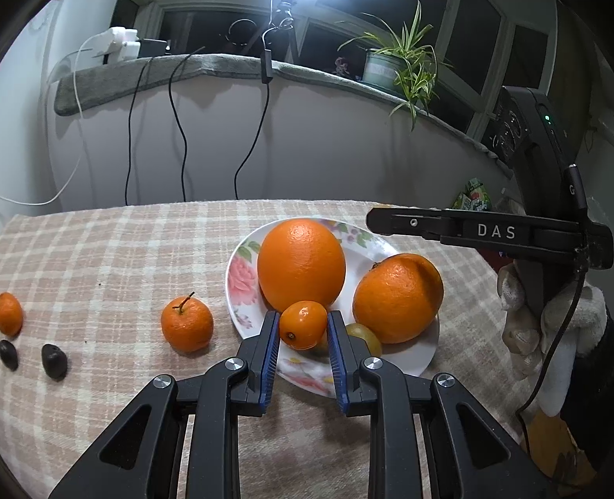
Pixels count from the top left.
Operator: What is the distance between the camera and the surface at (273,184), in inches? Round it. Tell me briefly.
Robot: Measured from the camera, the surface at (273,184) is 20 inches away.
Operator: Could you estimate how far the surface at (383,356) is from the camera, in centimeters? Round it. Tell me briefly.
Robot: The z-distance from the camera to the surface at (383,356) is 16 centimeters.
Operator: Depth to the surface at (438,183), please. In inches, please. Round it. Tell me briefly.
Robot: The z-distance from the camera to the surface at (438,183) is 27 inches.
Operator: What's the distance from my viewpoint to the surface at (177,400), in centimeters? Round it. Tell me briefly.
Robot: The surface at (177,400) is at a depth of 6 centimeters.
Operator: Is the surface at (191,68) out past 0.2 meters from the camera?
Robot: yep
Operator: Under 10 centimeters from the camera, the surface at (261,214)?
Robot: nope
